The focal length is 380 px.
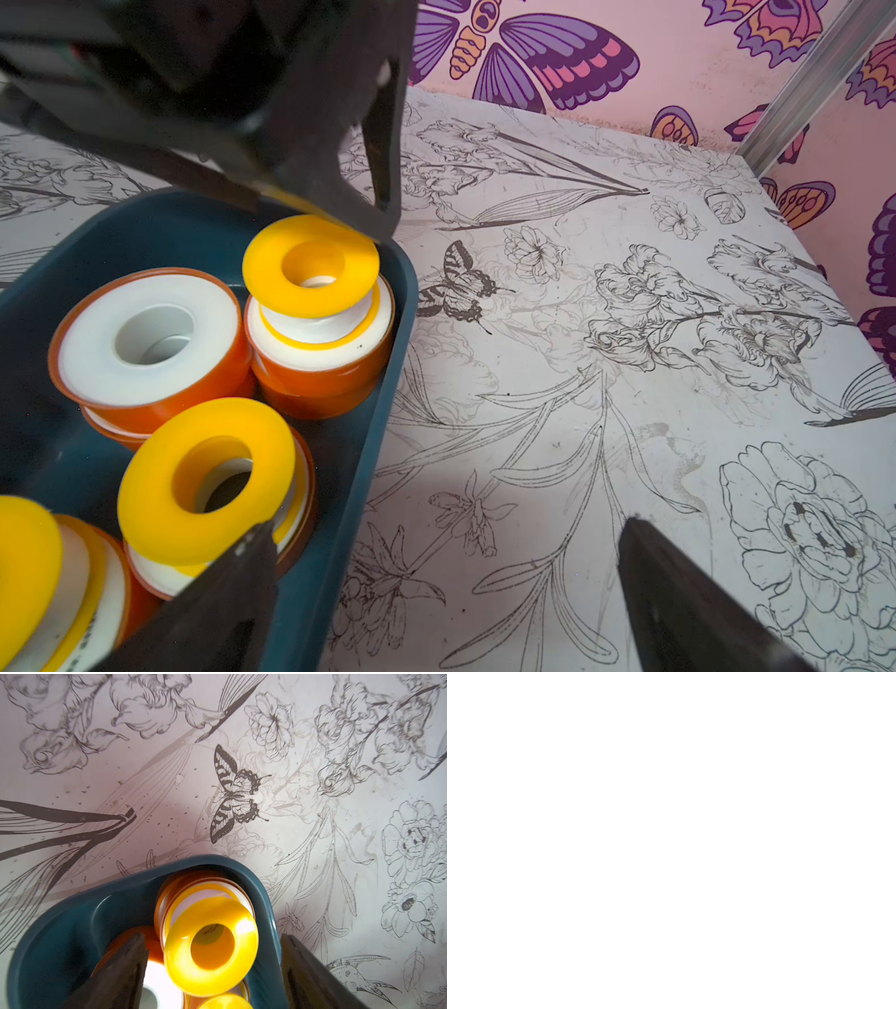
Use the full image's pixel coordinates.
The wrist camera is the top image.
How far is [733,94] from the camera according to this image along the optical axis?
475 millimetres

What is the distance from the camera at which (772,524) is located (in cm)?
22.3

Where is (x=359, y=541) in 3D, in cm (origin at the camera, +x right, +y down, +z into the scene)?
(-4.3, 9.4, 18.6)

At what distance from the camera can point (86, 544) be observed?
0.455 ft

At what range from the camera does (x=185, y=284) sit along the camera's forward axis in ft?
0.613

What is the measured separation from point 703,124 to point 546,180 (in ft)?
0.954

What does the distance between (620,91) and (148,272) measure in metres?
0.542

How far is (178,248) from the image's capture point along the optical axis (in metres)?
0.222

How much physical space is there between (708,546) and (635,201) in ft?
1.001

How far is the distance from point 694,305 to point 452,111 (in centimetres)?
32.3

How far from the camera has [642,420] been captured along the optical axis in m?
0.248

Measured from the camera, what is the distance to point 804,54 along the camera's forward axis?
43.7cm

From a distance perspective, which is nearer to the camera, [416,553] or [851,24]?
[416,553]

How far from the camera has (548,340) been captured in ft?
0.896

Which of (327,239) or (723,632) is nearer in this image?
(723,632)

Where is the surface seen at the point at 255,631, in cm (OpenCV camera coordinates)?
(-4.4, 6.2, 8.6)

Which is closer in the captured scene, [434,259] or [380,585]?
[380,585]
